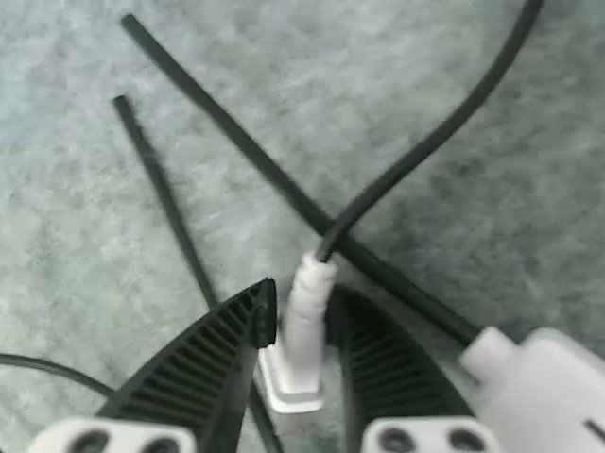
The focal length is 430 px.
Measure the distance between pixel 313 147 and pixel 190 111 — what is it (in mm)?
49

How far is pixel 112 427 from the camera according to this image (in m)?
0.073

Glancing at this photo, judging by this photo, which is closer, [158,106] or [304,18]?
[304,18]

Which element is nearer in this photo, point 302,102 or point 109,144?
point 302,102

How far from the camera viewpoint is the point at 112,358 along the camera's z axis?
173mm

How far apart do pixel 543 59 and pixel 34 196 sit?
0.197 meters

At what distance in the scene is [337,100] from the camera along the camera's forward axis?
0.386 ft

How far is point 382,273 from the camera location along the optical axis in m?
0.113

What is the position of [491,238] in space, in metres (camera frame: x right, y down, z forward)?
(0.043, 0.003, 0.102)

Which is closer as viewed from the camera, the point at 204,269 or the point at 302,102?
the point at 302,102

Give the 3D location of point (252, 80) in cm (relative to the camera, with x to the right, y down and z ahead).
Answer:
(-1.8, -4.5, 13.0)

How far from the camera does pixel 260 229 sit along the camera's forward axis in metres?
0.133

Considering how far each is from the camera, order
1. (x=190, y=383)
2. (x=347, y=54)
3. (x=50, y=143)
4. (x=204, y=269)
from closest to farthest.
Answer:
(x=190, y=383) < (x=347, y=54) < (x=204, y=269) < (x=50, y=143)

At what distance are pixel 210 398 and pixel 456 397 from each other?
0.049 m

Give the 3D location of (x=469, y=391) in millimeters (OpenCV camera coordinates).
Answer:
(40, 41, 107)

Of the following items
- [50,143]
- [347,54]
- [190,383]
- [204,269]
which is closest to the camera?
[190,383]

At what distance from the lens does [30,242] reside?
0.191 meters

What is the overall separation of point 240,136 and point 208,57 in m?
0.030

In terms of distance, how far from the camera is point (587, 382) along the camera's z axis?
84 mm

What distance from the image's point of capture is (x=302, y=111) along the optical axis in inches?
4.84

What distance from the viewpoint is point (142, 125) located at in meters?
0.154

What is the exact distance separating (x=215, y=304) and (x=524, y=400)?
0.311 ft

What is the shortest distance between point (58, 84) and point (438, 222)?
162mm
